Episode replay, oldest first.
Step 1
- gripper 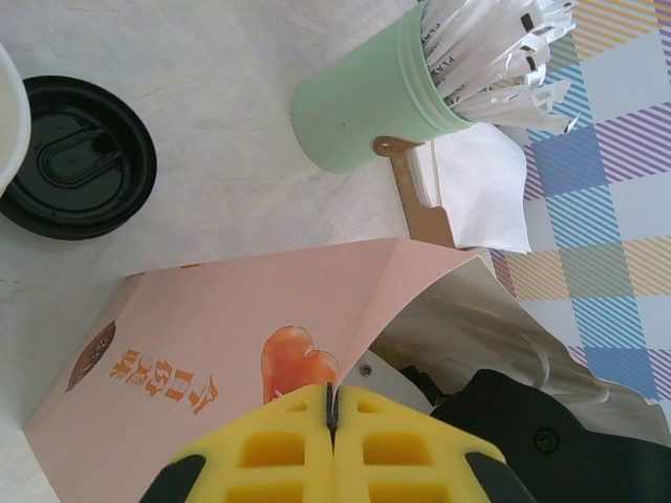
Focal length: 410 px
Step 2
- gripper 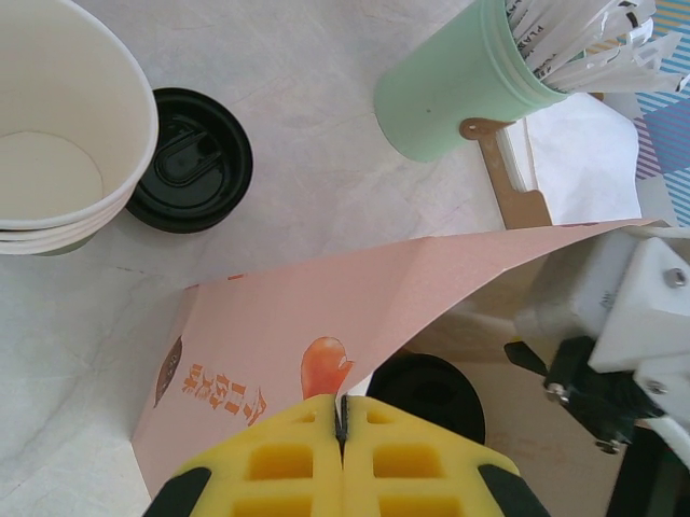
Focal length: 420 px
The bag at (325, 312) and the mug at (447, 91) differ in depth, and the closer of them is the bag.
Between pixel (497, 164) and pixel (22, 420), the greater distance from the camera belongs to pixel (497, 164).
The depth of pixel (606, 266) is 0.115 metres.
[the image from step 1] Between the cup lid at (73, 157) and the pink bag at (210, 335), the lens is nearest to the pink bag.
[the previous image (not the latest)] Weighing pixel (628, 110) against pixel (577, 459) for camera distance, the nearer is pixel (577, 459).
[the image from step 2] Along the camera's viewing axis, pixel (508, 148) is 0.477 metres out.
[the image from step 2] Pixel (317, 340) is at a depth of 0.126 metres.
